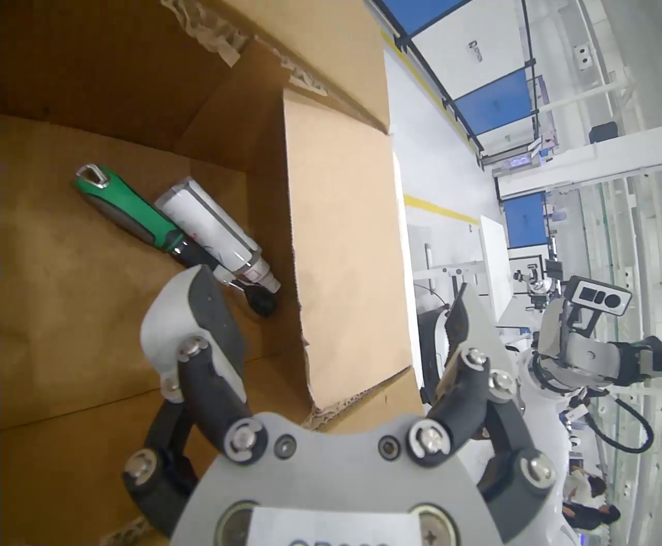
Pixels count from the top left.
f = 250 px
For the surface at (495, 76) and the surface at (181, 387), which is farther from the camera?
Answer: Seen from the camera, of the surface at (495, 76) and the surface at (181, 387) the further one is the surface at (495, 76).
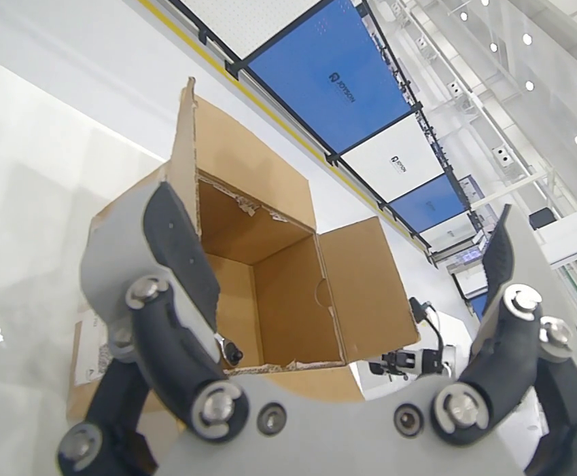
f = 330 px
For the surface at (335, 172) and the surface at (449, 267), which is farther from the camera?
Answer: Seen from the camera, of the surface at (335, 172) and the surface at (449, 267) the further one is the surface at (449, 267).
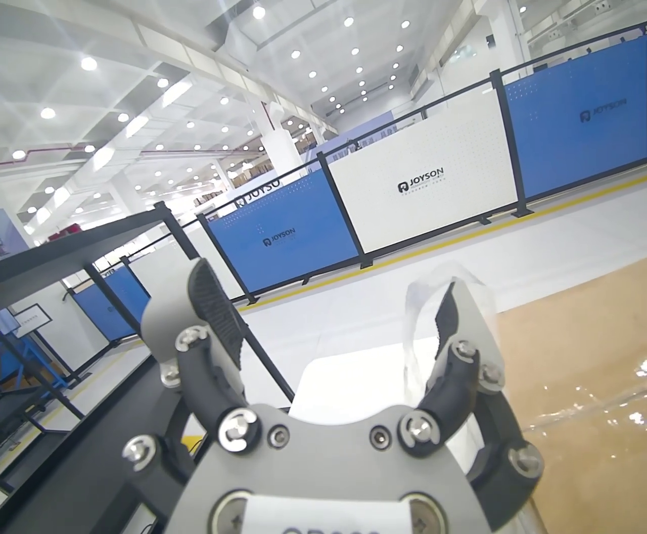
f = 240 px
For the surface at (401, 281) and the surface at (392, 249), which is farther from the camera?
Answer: Seen from the camera, of the surface at (401, 281) and the surface at (392, 249) the further one is the surface at (392, 249).
